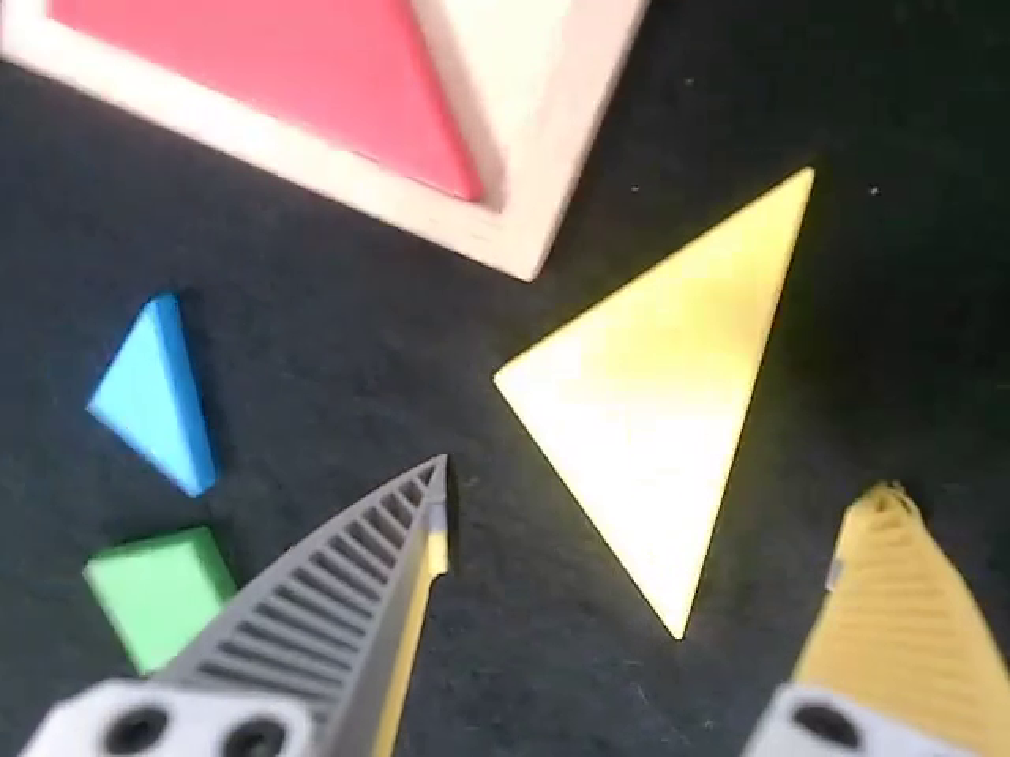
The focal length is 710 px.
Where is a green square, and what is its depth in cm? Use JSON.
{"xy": [157, 593], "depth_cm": 20.5}
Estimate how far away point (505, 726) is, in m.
0.196
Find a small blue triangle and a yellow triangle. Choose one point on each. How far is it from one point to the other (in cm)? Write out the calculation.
Small blue triangle: at (157, 393), depth: about 18.2 cm
Yellow triangle: at (669, 393), depth: about 14.5 cm
Difference in the image plane: about 12.2 cm
Depth difference = 18.2 - 14.5 = 3.7 cm
Distance = sqrt(difference in the image plane^2 + depth difference^2) = sqrt(12.2^2 + 3.7^2) = 12.7 cm
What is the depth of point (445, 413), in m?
0.169
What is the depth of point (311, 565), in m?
0.100
